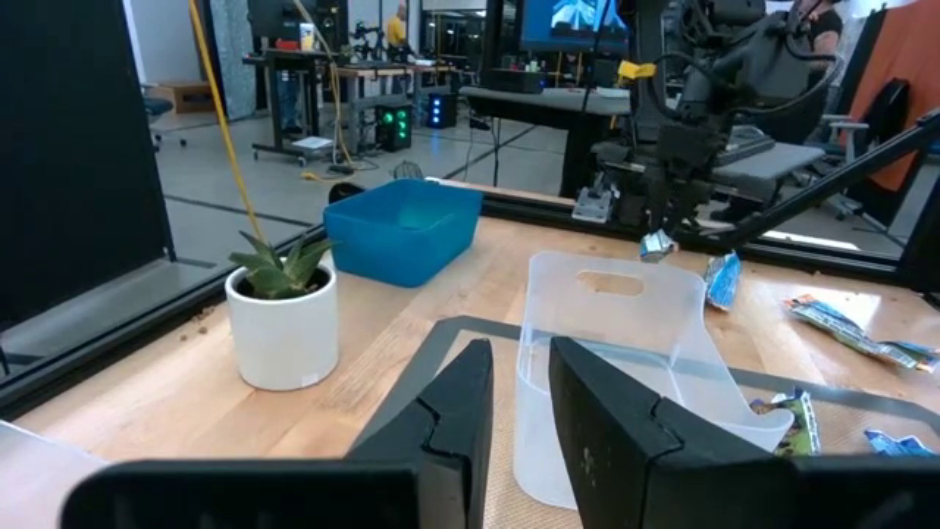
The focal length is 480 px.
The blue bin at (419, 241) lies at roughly 50.2 cm from the camera.
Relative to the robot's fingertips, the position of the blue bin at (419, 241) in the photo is higher.
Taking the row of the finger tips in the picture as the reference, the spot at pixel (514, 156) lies above it.
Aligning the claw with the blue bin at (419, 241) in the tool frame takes 6.9 cm left and 8.9 cm down.
